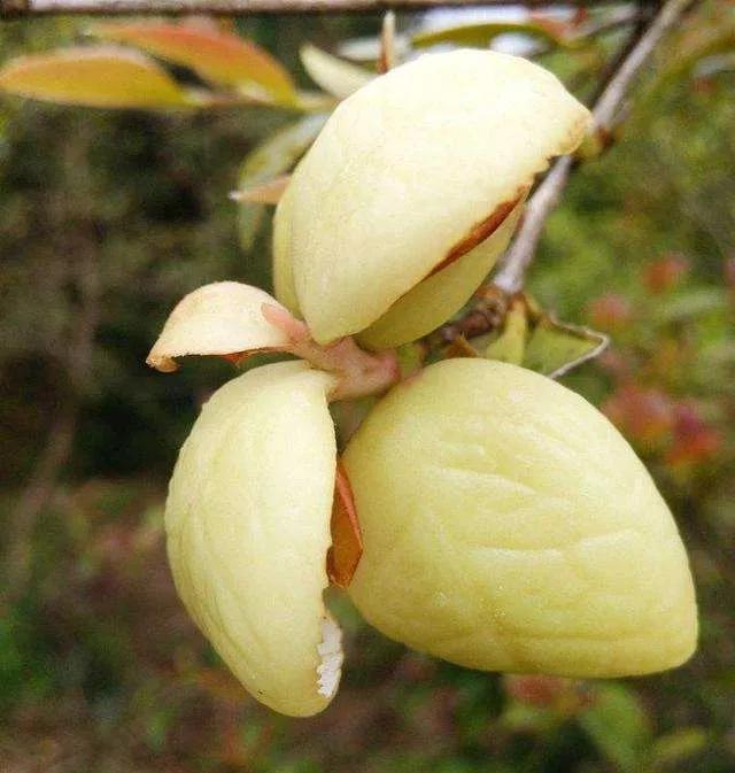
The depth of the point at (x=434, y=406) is 226 mm.
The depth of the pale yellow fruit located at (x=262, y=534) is 203 mm.
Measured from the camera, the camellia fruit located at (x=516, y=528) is 216 mm away.
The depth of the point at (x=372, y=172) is 207 mm.
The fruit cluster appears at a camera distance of 221 mm.
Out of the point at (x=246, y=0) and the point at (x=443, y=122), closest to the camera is the point at (x=443, y=122).
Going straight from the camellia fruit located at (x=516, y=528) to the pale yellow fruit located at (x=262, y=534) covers 40 mm.
